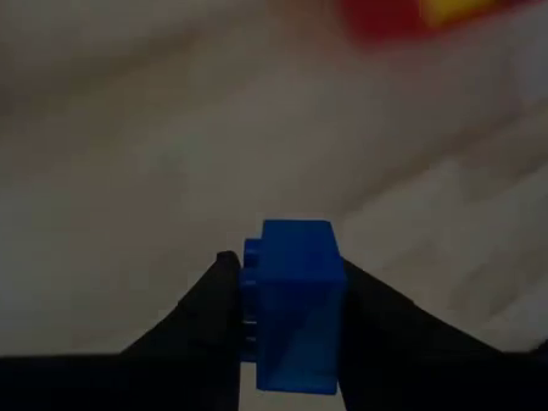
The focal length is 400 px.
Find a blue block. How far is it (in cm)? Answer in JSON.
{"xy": [292, 277], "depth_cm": 8.2}
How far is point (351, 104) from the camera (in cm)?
24.8
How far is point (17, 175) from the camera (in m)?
0.188
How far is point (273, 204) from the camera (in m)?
0.237
